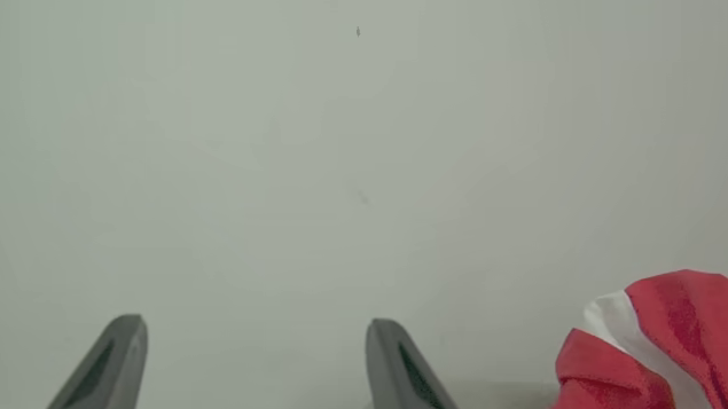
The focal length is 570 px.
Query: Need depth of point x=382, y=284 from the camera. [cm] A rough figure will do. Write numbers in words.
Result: Sixty-eight centimetres
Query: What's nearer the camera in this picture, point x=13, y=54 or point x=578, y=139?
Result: Point x=13, y=54
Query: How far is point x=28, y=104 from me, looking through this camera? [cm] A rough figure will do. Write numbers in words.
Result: Fifty-seven centimetres
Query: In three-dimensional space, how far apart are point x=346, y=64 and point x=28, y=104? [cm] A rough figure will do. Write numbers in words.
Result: Thirty-four centimetres
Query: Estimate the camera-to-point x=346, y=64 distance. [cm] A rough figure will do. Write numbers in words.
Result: Sixty-one centimetres
